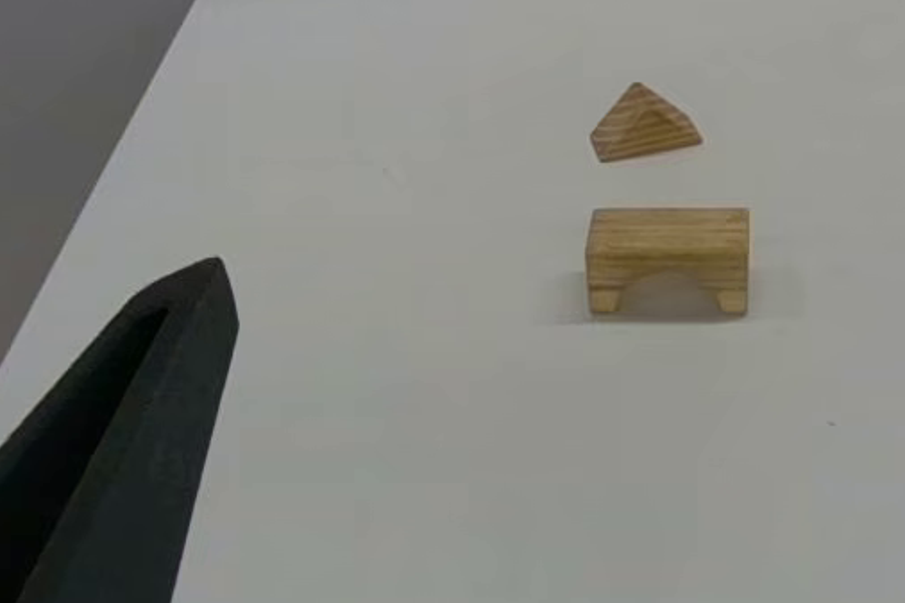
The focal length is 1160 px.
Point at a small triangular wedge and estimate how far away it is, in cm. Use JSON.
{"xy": [642, 124], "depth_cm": 52.3}
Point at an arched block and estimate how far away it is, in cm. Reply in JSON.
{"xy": [669, 262], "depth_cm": 42.4}
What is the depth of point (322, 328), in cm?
45.1
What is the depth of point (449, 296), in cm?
45.8
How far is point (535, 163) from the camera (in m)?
0.525
